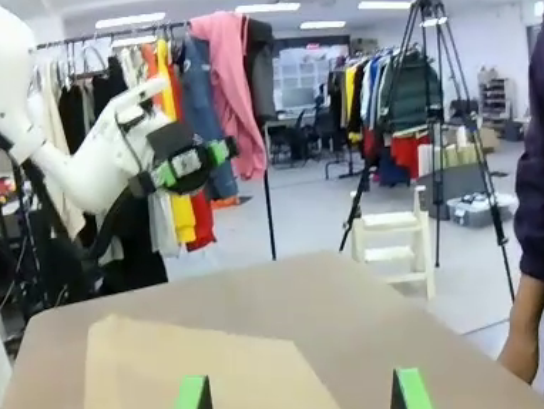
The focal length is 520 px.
- depth to the surface at (x=124, y=156): 0.66 meters
- depth to the surface at (x=393, y=233): 2.74 meters
- depth to the surface at (x=185, y=244): 1.94 meters
- depth to the surface at (x=222, y=47): 1.98 meters
- depth to the surface at (x=298, y=297): 0.80 meters
